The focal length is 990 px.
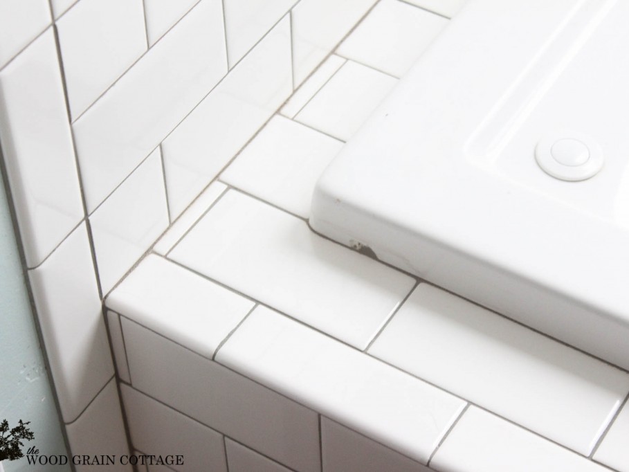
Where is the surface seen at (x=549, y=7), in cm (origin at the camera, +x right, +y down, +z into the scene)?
(23, -23, 99)

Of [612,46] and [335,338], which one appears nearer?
[335,338]

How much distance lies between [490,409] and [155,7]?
0.39 metres

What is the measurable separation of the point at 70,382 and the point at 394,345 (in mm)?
271

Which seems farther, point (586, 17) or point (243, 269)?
point (586, 17)

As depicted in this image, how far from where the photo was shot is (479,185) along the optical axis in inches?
32.9

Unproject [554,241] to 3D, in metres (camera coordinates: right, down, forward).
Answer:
(0.19, 0.00, 0.80)

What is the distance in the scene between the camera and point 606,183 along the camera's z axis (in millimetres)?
930

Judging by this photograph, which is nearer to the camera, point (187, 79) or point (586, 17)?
point (187, 79)

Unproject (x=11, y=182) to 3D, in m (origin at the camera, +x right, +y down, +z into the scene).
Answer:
(-0.20, -0.04, 0.66)

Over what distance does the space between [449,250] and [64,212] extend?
0.30 metres

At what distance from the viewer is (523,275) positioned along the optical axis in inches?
30.6

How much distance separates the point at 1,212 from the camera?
67 cm

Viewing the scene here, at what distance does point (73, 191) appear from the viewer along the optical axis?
718mm

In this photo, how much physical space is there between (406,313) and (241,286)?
0.45 ft

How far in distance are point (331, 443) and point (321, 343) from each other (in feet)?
0.26

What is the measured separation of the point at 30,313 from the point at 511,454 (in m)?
0.37

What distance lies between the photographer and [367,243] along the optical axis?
33.0 inches

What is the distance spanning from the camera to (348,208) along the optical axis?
827mm

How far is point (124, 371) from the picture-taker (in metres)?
0.89

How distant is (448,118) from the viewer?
2.93 ft
